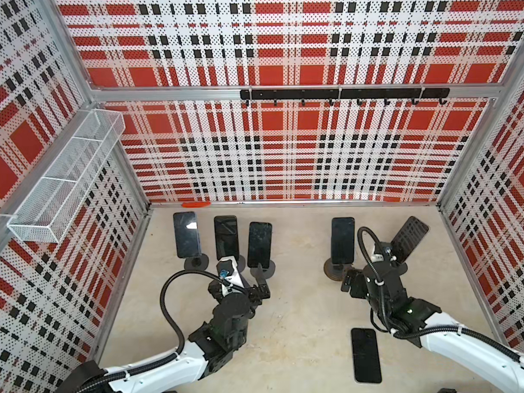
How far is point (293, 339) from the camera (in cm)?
89.9
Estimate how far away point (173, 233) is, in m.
0.992
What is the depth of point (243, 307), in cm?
61.4
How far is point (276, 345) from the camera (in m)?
0.886
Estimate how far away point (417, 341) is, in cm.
58.5
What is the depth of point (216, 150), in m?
1.100
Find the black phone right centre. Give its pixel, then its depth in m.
(338, 225), 0.938 m
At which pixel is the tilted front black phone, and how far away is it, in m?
(366, 363), 0.843 m
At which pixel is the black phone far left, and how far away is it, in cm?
(182, 220), 99.4 cm
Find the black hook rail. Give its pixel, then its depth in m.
(414, 94), 0.894 m
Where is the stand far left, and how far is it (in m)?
(194, 265), 1.052 m
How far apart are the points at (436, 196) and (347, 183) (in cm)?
36.0
